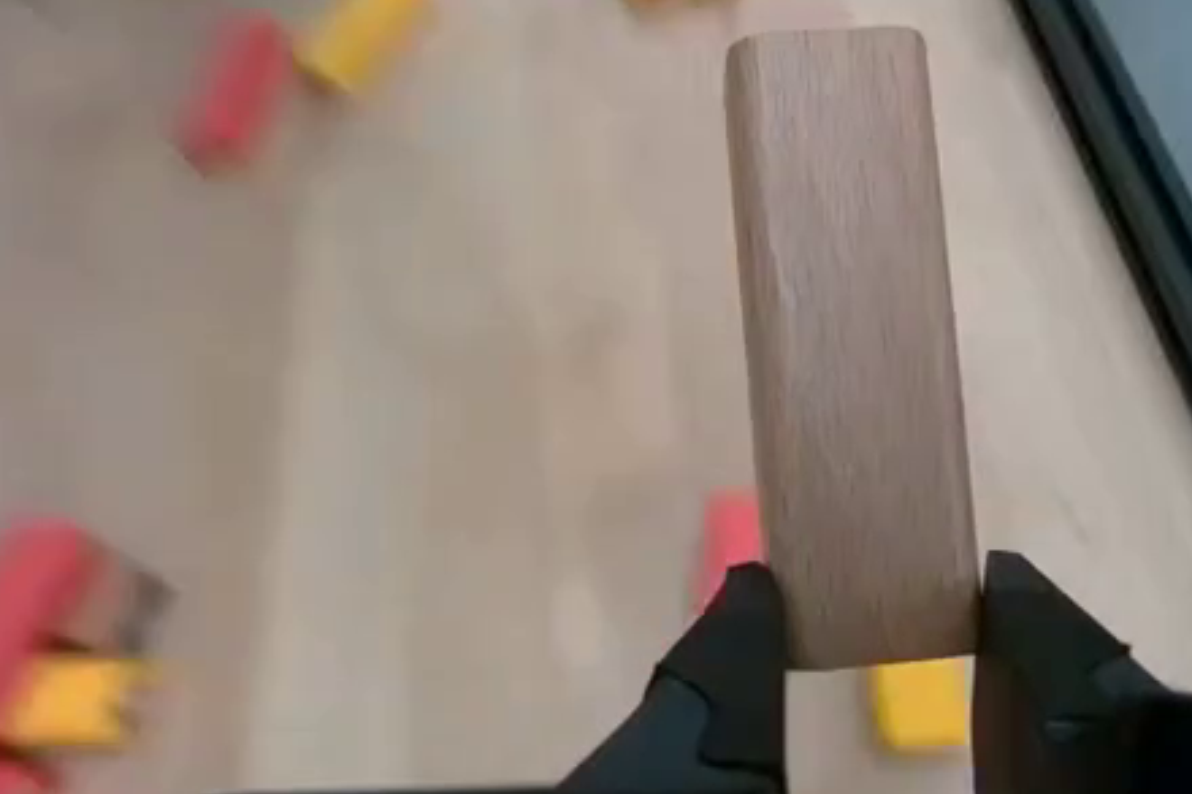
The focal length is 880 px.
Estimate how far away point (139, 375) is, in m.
0.32
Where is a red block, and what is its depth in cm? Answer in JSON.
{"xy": [253, 55], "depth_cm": 37.6}
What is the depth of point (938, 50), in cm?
35.1
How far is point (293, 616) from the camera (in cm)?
27.1
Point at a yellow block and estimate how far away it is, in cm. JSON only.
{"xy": [917, 686], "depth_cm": 22.7}
